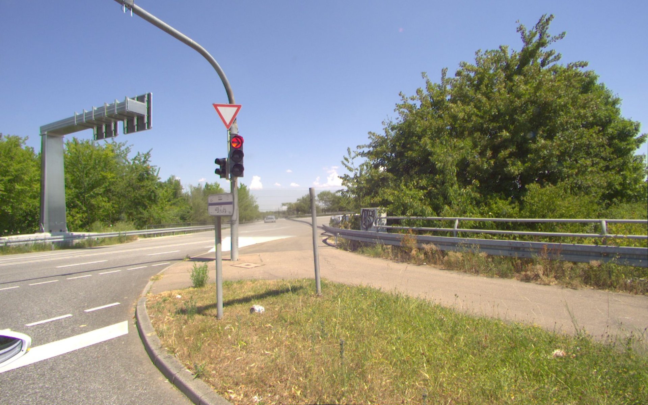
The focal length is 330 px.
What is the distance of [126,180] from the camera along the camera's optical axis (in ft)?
99.3

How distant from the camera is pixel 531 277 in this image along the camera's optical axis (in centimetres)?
598

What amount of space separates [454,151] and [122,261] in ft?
35.3

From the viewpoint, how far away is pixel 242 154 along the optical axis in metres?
9.43

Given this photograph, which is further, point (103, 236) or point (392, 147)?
point (103, 236)

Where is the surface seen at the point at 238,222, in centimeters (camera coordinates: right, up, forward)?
(-113, -17, 438)

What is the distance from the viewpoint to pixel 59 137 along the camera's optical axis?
23.2m

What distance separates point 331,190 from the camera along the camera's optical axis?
19237 mm

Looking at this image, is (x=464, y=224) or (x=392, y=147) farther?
(x=392, y=147)

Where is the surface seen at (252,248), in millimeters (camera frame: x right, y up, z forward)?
(-2826, -1499, 13059)

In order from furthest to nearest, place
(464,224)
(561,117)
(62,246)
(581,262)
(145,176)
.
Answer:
(145,176) > (62,246) > (561,117) > (464,224) > (581,262)

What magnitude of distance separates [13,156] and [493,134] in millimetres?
28208

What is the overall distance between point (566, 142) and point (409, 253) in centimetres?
476

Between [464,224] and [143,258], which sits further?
[143,258]

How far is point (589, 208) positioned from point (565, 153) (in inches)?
77.2

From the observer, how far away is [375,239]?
381 inches

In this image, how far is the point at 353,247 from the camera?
1114cm

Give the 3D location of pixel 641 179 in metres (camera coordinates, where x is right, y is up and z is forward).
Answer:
(9.63, 0.84, 10.05)

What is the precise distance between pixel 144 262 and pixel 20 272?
3.11m

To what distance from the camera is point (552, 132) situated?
910 cm

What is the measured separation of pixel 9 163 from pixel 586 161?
102 ft

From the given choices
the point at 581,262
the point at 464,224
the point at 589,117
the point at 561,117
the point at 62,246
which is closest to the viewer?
the point at 581,262

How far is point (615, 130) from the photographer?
10.9 m
